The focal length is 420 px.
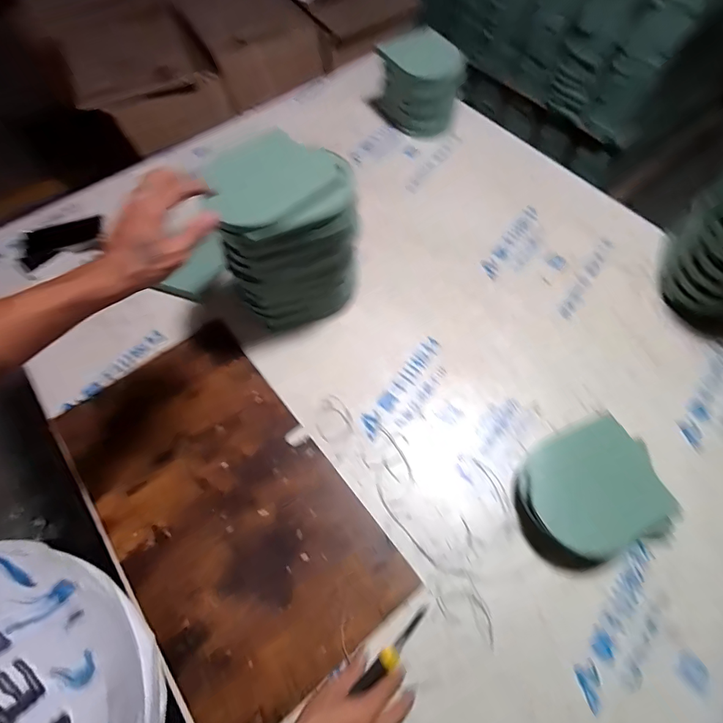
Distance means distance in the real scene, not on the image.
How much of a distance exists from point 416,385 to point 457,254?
0.309 meters

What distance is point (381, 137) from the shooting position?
982 mm

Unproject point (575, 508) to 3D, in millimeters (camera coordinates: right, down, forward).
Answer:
(292, 201, 570)

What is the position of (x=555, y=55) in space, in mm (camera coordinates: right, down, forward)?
(642, -1015, 1387)

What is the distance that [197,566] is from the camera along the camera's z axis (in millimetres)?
590

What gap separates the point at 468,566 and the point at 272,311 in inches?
19.86

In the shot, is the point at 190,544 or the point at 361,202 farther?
the point at 361,202

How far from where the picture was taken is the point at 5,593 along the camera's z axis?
0.263 meters

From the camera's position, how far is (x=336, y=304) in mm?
759

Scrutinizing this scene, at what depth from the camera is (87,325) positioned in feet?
2.544

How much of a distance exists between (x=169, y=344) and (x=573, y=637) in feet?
2.535

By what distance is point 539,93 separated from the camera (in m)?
1.468

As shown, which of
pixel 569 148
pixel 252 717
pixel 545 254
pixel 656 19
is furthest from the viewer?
pixel 569 148

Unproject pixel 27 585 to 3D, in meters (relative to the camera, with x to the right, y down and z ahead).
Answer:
(-0.230, 0.155, 0.289)

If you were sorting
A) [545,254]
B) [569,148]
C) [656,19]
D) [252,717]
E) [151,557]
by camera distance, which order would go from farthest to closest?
[569,148] → [656,19] → [545,254] → [151,557] → [252,717]

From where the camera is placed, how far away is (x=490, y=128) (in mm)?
974

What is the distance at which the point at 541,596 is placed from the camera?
0.565 metres

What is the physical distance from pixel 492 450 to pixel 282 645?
0.401 m

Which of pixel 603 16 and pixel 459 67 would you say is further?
pixel 603 16

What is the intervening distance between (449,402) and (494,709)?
1.331 ft

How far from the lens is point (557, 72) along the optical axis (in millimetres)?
1406

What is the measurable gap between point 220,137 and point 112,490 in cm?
83.4

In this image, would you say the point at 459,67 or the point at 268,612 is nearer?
the point at 268,612
